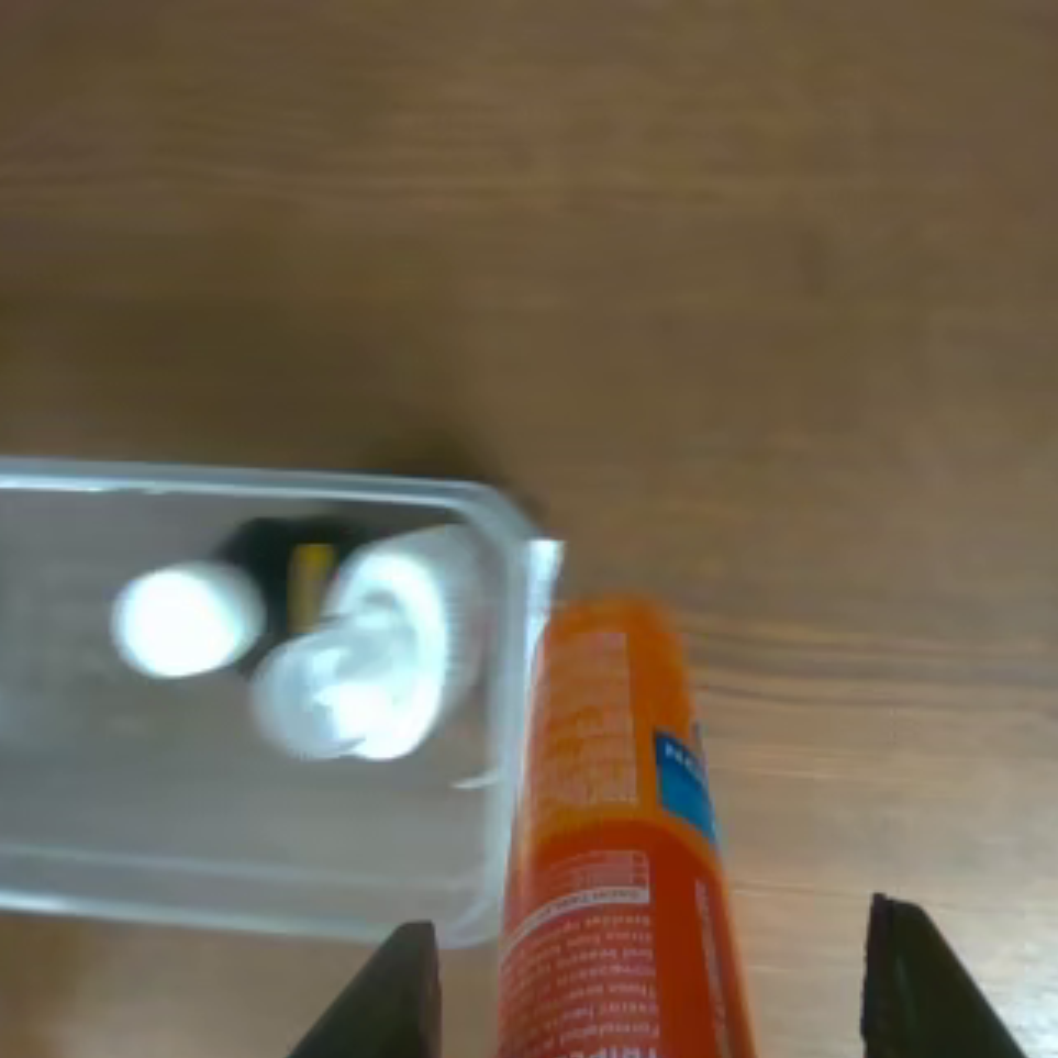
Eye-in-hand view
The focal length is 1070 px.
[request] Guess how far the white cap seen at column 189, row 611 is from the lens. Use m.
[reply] 0.285 m
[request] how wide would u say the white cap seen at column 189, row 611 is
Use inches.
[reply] 1.6 in
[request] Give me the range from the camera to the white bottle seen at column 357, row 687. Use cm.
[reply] 27.3 cm
